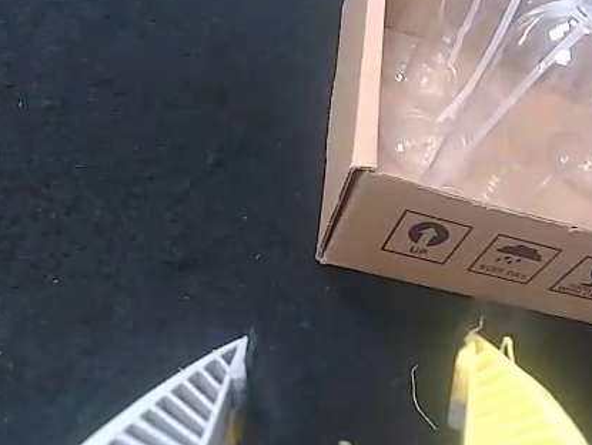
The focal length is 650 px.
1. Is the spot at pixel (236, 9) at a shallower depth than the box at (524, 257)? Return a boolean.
False
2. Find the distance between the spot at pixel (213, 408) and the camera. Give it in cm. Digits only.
11
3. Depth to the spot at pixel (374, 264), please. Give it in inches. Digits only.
9
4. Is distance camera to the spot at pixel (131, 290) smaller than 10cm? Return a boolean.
False
